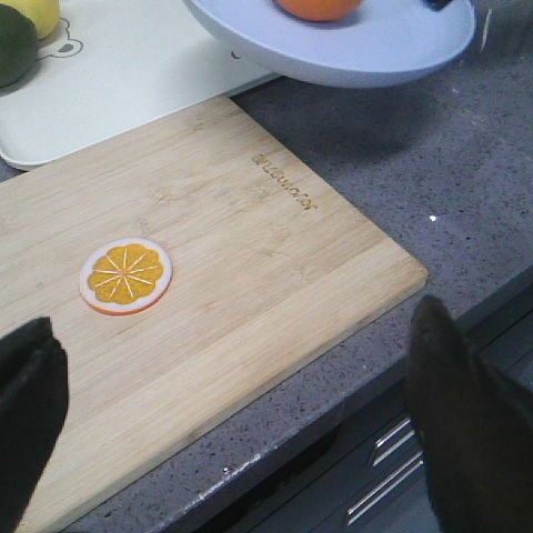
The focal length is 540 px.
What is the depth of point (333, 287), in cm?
33.7
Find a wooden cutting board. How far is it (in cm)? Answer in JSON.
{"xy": [284, 269], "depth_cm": 34.7}
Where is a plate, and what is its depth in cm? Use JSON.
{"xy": [393, 41], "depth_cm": 41.8}
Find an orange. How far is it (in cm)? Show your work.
Location: (127, 274)
Opposite edges: (80, 276), (171, 276)
Size in the image = 171 - 80 = 91 px
Actual size ≈ 5.7 cm
Distance = focal length · actual size / size in the image = 540 · 5.7 / 91 = 33.8 cm
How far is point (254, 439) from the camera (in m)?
0.29
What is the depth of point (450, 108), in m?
0.46
